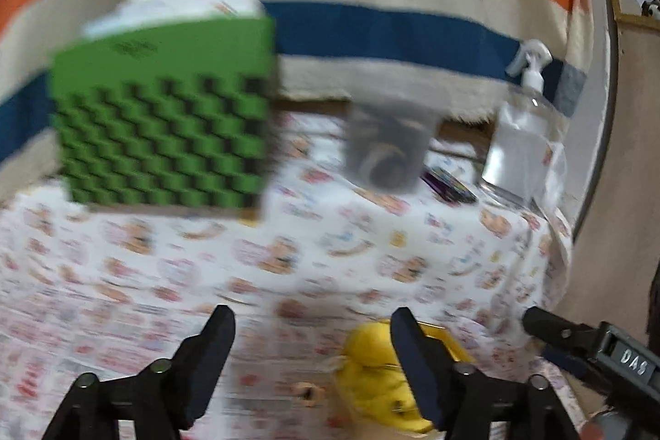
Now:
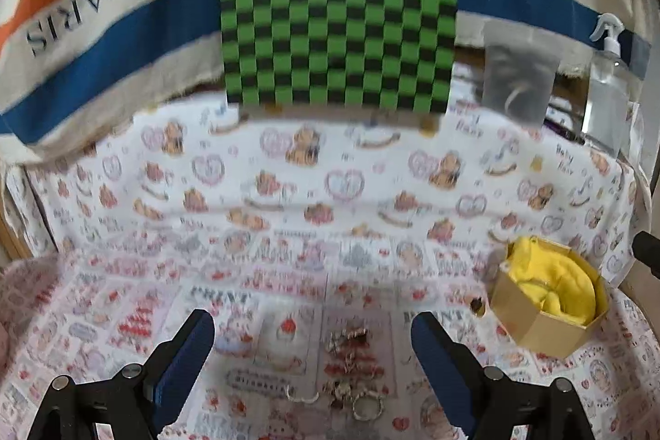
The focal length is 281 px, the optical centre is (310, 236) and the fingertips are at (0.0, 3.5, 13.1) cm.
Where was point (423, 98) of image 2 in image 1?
[228, 193]
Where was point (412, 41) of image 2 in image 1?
[209, 132]
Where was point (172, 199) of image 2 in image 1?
[54, 271]
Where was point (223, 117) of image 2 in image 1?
[71, 208]
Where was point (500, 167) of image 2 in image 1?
[348, 247]
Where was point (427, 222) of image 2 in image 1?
[270, 302]
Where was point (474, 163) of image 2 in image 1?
[313, 246]
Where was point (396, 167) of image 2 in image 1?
[224, 256]
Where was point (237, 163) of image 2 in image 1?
[90, 248]
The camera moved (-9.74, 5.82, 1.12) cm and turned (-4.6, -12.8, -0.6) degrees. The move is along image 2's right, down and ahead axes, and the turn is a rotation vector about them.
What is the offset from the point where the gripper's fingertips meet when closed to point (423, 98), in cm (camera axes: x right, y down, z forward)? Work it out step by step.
Match in image 1: (228, 193)
Lens distortion: too large to triangulate
Depth ≈ 17.8 cm
Right of the camera ≈ 8.4 cm
Down from the camera ≈ -10.3 cm
From the fingertips = (right, down, depth) - fingertips = (8.4, -10.3, 17.8) - (0.0, 3.5, 13.1) = (8.4, -13.8, 4.7) cm
Between the fingers? no
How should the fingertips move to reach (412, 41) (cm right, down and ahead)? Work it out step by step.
Match in image 1: (209, 132)
Lens distortion: too large to triangulate
Depth ≈ 15.3 cm
Right of the camera ≈ 7.2 cm
Down from the camera ≈ -13.7 cm
From the fingertips = (right, down, depth) - fingertips = (7.2, -13.7, 15.3) - (0.0, 3.5, 13.1) = (7.2, -17.2, 2.2) cm
Between the fingers? no
